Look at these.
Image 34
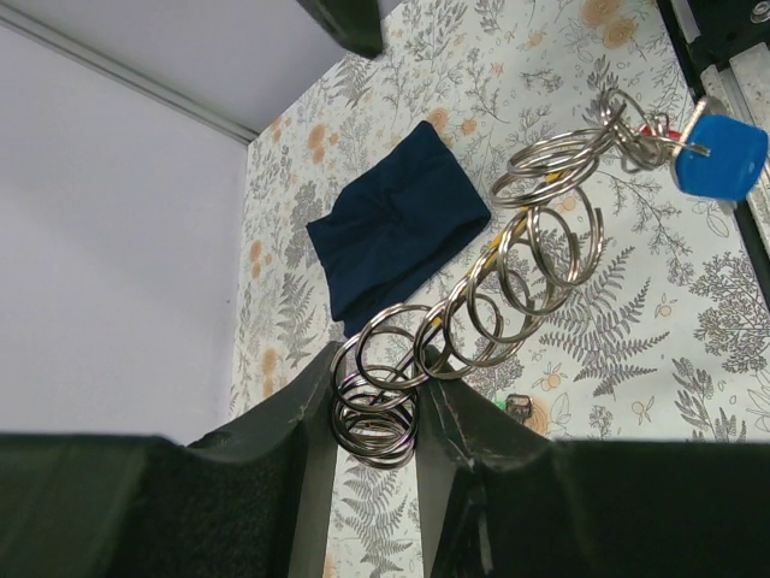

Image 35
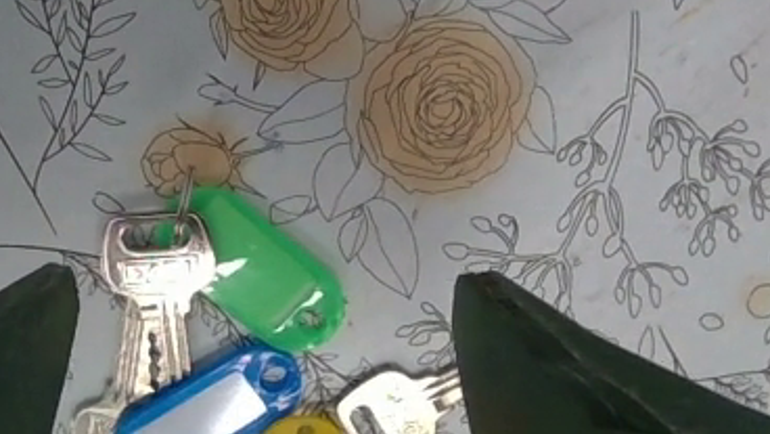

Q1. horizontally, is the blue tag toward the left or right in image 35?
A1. Left

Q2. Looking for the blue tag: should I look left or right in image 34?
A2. Right

